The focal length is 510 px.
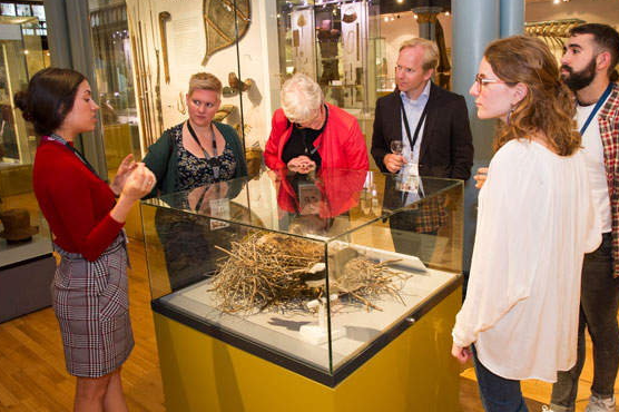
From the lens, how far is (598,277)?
7.21ft

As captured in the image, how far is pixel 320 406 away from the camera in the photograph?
5.31 ft

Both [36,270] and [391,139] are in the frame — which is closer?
[391,139]

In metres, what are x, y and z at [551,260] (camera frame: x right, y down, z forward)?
(0.69, 0.15, 1.45)

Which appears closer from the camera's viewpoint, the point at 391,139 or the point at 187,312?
the point at 187,312

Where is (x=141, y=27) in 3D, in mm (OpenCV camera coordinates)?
(-1692, -1808, 5154)

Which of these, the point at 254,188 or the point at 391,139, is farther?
the point at 391,139

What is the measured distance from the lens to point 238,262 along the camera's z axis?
6.33 ft

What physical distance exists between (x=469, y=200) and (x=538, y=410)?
1.60m

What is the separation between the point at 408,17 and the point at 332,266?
14166mm

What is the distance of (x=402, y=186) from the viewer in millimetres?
2166

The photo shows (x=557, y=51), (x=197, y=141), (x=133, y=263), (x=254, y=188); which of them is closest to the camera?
(x=254, y=188)

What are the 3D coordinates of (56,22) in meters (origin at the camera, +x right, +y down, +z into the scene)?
(-3.82, -2.76, 7.72)

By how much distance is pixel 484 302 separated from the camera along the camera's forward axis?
145cm

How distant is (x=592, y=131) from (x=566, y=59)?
34 centimetres

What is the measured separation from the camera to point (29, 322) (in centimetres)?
417

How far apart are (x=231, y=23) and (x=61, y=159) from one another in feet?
9.40

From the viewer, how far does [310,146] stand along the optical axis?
9.76ft

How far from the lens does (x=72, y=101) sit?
1.96 meters

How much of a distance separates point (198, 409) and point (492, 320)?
4.36 ft

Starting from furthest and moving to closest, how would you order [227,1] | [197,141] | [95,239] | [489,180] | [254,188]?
[227,1] > [197,141] > [254,188] > [95,239] > [489,180]

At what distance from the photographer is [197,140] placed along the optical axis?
283cm

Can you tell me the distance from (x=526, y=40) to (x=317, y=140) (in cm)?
160
